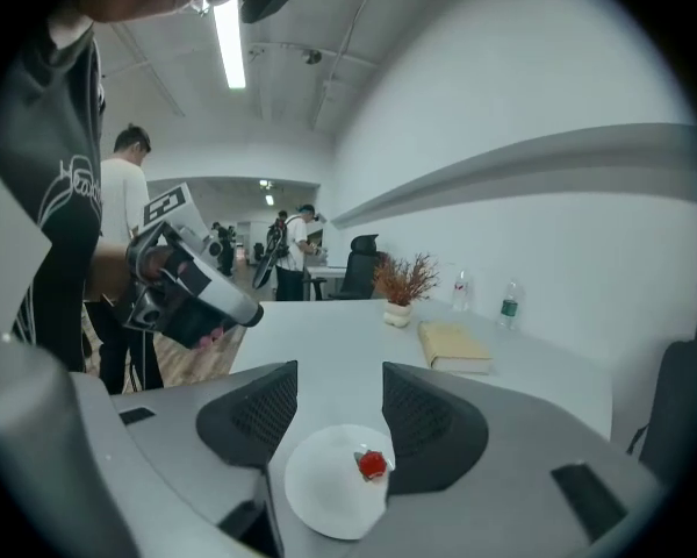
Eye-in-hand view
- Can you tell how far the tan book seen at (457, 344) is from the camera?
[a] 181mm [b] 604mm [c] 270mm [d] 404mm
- d
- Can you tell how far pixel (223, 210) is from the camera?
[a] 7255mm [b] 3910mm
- b
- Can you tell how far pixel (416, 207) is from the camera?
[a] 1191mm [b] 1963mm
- a
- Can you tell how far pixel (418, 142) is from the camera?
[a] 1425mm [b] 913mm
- b
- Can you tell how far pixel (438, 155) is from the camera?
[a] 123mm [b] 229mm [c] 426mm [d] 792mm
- d
